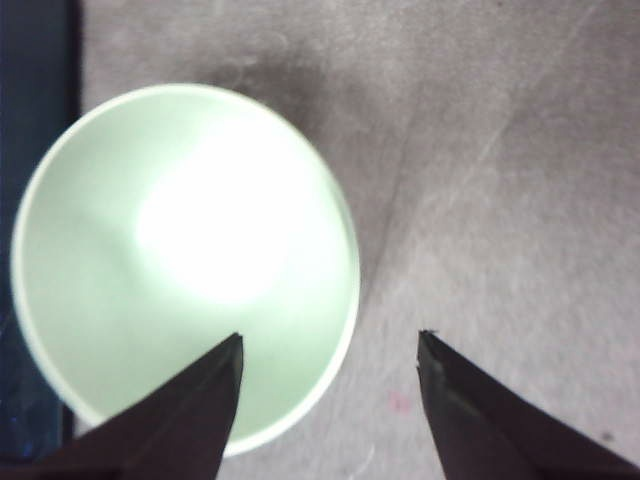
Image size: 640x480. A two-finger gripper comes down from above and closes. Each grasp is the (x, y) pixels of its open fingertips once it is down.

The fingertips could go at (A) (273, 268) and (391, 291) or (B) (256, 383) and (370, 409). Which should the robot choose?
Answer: A

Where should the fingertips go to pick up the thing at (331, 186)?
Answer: [[161, 62], [166, 199]]

